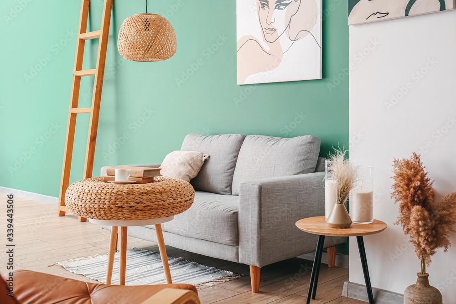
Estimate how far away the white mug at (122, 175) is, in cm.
198.4
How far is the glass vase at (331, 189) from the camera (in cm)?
222.9
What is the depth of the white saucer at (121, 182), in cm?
194.6
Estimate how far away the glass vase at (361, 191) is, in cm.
216.8
